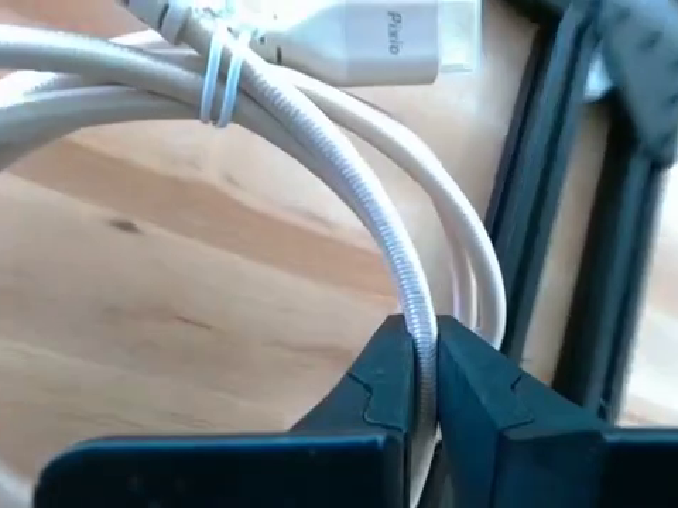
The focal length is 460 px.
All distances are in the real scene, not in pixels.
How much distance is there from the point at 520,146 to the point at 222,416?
6.36 inches

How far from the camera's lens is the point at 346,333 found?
17.4 centimetres

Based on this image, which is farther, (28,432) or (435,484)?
(435,484)

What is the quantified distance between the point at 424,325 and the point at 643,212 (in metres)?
0.18

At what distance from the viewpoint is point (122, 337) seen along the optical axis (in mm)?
149

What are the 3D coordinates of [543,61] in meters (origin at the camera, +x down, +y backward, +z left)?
(-0.089, -0.202, -0.094)

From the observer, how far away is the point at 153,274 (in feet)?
0.50

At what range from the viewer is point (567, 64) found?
0.656 ft

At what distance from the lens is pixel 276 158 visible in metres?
0.17

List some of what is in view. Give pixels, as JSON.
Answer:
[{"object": "white USB cable", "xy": [332, 148]}]

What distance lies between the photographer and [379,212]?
8.7 cm

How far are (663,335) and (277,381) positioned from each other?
0.19 metres

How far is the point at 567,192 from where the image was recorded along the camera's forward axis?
8.09 inches

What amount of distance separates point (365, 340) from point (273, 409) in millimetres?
42

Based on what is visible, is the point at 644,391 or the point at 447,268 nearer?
the point at 447,268

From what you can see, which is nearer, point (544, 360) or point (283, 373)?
point (283, 373)

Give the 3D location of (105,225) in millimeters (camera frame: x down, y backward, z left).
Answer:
(-9, -150, 72)

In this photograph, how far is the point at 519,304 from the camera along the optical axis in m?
0.18
